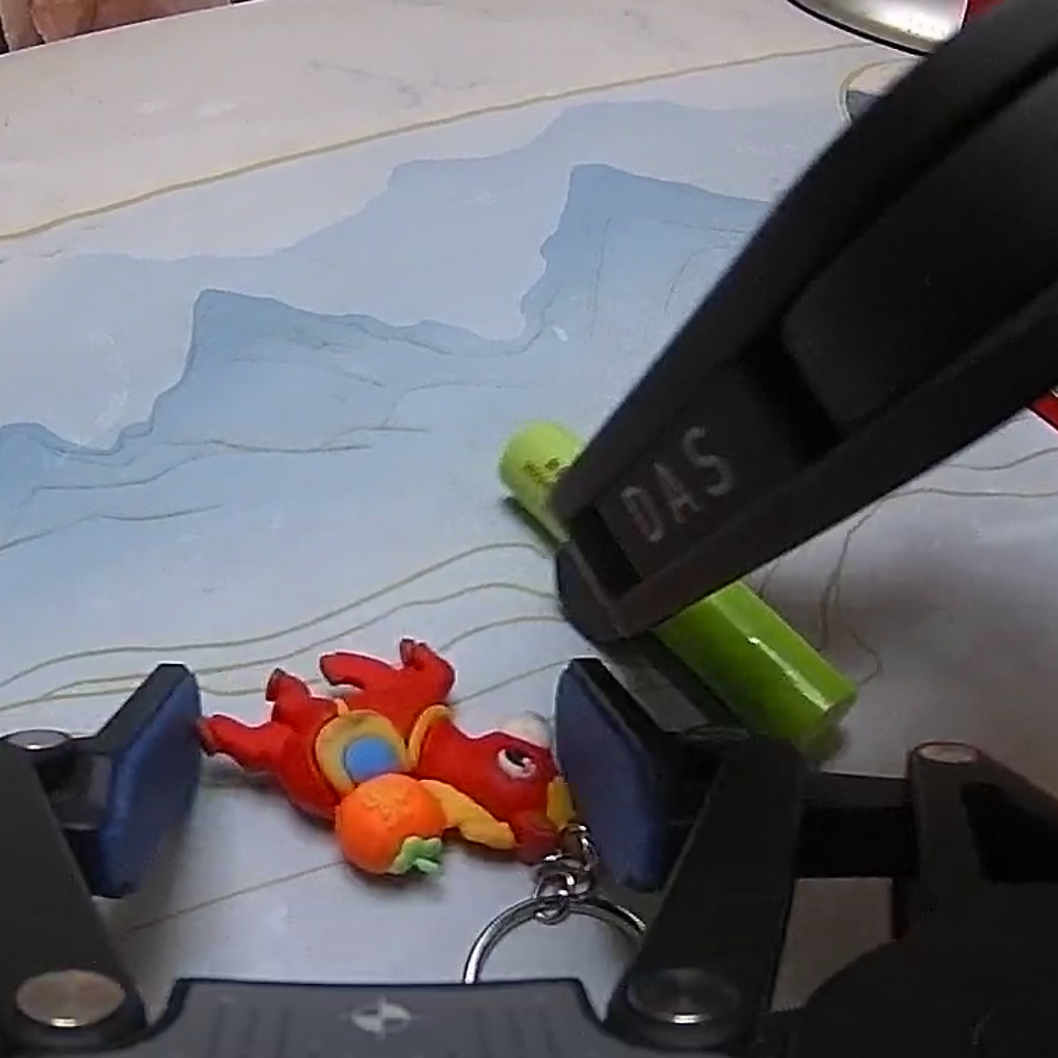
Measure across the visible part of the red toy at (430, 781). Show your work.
Physical size ~ 4.8 cm
Opposite edges: (274, 674), (540, 857)
Apparent size = sqrt((540 - 274)**2 + (857 - 674)**2) = 323 px
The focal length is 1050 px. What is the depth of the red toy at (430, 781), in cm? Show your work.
Distance = focal length * physical size / apparent size = 1050 * 4.8 / 323 = 15.6 cm
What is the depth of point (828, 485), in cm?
8.3
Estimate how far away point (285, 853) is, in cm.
14.6
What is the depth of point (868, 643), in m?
0.176
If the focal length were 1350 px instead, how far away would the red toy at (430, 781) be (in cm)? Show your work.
Distance = focal length * physical size / apparent size = 1350 * 4.8 / 323 = 20.1 cm
